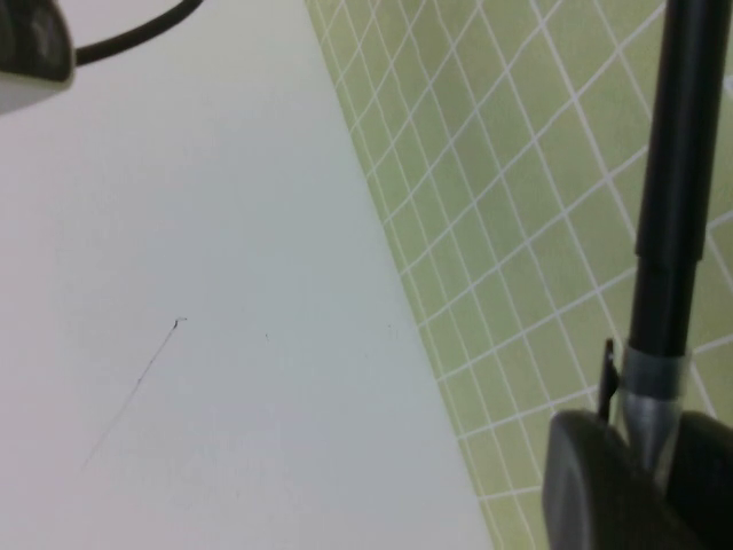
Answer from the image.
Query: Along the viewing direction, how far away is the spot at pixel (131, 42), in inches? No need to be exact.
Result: Estimated at 24 inches.
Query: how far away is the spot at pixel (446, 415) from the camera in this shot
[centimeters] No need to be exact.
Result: Roughly 56 centimeters.
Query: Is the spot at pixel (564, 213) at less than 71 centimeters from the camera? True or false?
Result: True.
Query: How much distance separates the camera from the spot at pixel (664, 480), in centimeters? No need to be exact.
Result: Close to 11 centimeters.
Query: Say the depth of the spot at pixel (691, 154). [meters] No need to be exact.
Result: I'd estimate 0.12 meters.
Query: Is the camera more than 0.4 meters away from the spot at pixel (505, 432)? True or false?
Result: True.
